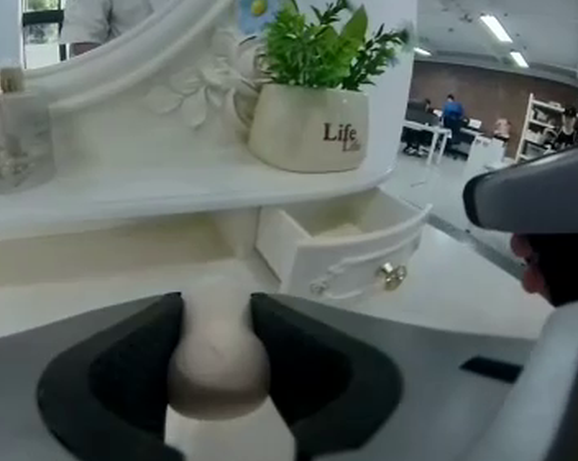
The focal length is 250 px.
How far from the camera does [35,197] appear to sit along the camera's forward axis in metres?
0.117

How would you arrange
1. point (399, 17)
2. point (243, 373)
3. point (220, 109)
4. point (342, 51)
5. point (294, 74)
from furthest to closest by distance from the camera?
point (399, 17)
point (220, 109)
point (294, 74)
point (342, 51)
point (243, 373)

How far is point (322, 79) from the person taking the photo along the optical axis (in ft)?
0.607

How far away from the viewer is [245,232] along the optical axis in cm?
24.2

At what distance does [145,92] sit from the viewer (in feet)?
0.624

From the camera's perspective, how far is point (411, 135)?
5088 mm

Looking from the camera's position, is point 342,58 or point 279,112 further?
point 279,112

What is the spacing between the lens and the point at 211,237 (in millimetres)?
274

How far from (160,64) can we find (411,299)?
34.1 cm

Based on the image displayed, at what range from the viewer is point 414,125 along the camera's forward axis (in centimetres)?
492.6

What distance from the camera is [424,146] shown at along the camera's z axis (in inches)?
196.87

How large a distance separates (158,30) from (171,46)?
0.021m

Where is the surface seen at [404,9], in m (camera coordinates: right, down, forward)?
(0.280, -0.431, 0.391)

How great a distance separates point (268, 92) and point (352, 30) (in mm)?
107

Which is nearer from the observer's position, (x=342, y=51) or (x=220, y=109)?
(x=342, y=51)

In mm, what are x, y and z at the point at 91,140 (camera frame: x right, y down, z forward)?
(-195, -84, 181)

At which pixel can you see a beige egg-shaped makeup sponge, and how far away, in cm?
[215,369], 8.2 cm

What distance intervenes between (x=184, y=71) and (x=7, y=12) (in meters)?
0.217

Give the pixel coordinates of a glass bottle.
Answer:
(9, 138)
